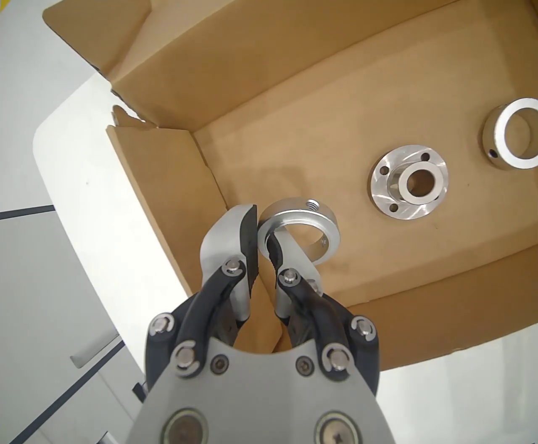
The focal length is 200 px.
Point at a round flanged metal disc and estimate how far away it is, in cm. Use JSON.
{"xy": [391, 175], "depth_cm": 14.7}
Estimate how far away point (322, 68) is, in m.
0.15
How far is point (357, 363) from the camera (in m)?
0.06
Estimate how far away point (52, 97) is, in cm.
20.0
